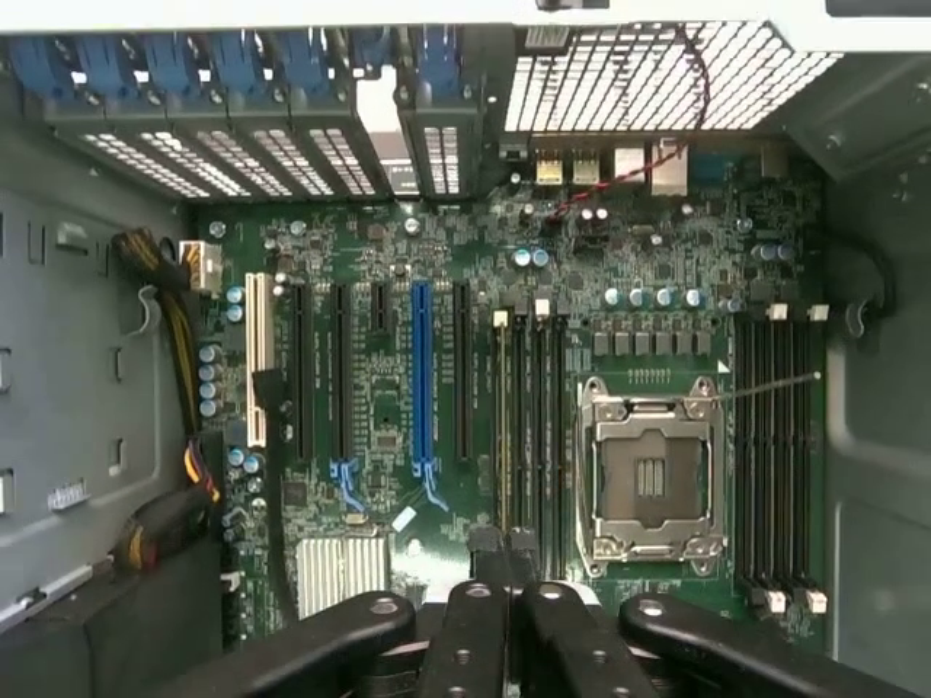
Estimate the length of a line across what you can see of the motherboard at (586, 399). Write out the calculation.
True size ≈ 31.9 cm
Edges: (202, 399), (822, 399)
Size in the image = 822 - 202 = 620 px
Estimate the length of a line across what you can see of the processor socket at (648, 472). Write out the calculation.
True size ≈ 8.4 cm
Edges: (648, 395), (650, 559)
Size in the image = √((650 - 648)² + (559 - 395)²) = 164 px
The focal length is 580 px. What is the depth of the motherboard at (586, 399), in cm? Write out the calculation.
Distance = focal length × true size / size in the image = 580 × 31.9 / 620 = 29.8 cm
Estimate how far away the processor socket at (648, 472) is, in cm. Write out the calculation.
Distance = focal length × true size / size in the image = 580 × 8.4 / 164 = 29.7 cm
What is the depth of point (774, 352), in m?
0.29
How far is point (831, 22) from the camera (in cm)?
15.9
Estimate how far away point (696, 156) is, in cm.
27.8
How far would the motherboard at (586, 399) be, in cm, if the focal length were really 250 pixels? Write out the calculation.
Distance = focal length × true size / size in the image = 250 × 31.9 / 620 = 12.9 cm
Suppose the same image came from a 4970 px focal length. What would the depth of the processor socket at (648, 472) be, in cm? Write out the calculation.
Distance = focal length × true size / size in the image = 4970 × 8.4 / 164 = 254.6 cm
